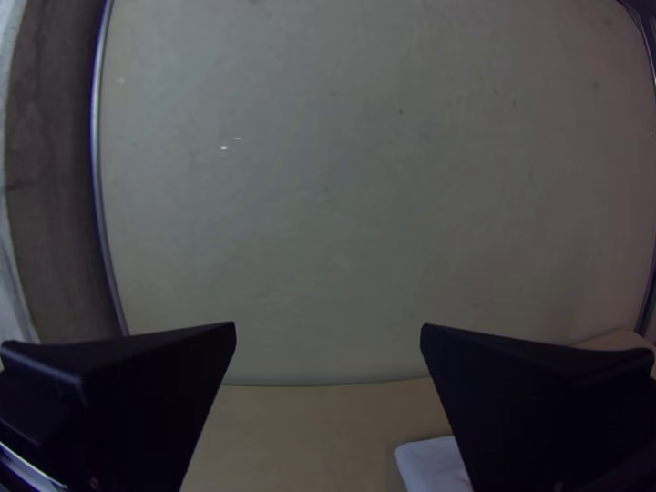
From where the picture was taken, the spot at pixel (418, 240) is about 22 inches away.
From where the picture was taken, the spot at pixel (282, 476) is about 15 inches away.
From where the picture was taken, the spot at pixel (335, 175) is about 21 inches away.
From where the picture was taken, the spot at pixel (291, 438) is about 18 inches away.
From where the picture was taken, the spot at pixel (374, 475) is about 15 inches away.
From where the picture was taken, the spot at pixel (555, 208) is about 22 inches away.
